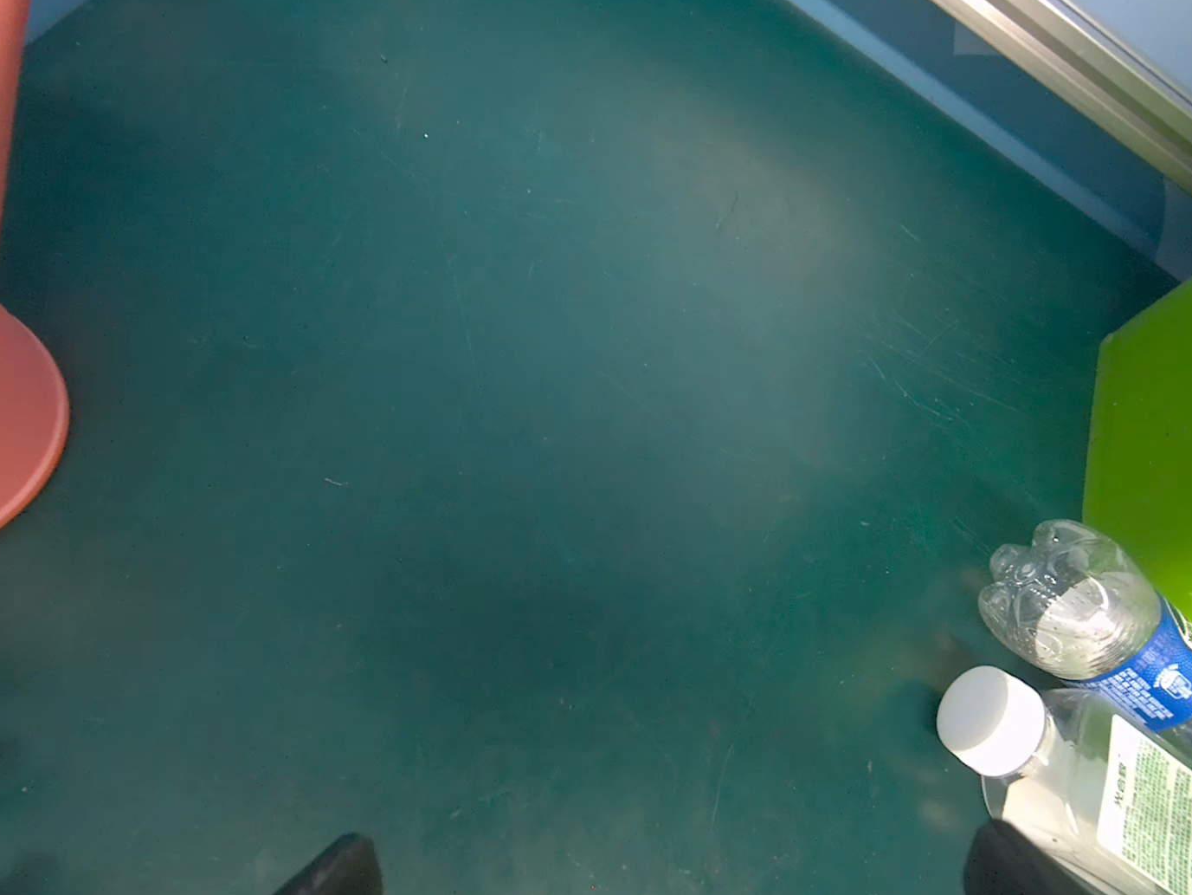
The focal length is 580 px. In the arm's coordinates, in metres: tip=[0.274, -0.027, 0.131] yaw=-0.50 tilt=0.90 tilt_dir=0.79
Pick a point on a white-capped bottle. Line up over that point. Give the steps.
White-capped bottle: at (1103, 794)
Spot straight below the gripper: (541, 804)
Offset right in the image ≈ 0.213 m
Offset up in the image ≈ 0.001 m
Image right, in the arm's axes = (cos(yaw), sin(yaw)) = (cos(-0.50), sin(-0.50)) = (0.878, -0.479)
Image up, in the arm's axes = (-sin(yaw), cos(yaw)) = (0.479, 0.878)
Move = offset right × image right + offset up × image up = 0.213 × (0.878, -0.479) + 0.001 × (0.479, 0.878) = (0.187, -0.101) m
Goal = tip + move = (0.274, -0.027) + (0.187, -0.101) = (0.461, -0.128) m
Length of the move = √(0.187² + (-0.101)²) = 0.213 m
Lined up to begin with (within 0.02 m)? 0.213 ≥ 0.02, so no
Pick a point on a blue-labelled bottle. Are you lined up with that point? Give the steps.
Blue-labelled bottle: at (1068, 606)
Spot straight below the gripper: (541, 804)
Offset right in the image ≈ 0.210 m
Offset up in the image ≈ 0.069 m
Image right, in the arm's axes = (cos(yaw), sin(yaw)) = (cos(-0.50), sin(-0.50)) = (0.878, -0.479)
Image up, in the arm's axes = (-sin(yaw), cos(yaw)) = (0.479, 0.878)
Move = offset right × image right + offset up × image up = 0.210 × (0.878, -0.479) + 0.069 × (0.479, 0.878) = (0.217, -0.040) m
Goal = tip + move = (0.274, -0.027) + (0.217, -0.040) = (0.491, -0.067) m
Length of the move = √(0.217² + (-0.040)²) = 0.221 m
Lined up (within 0.02 m)? 0.221 ≥ 0.02, so no
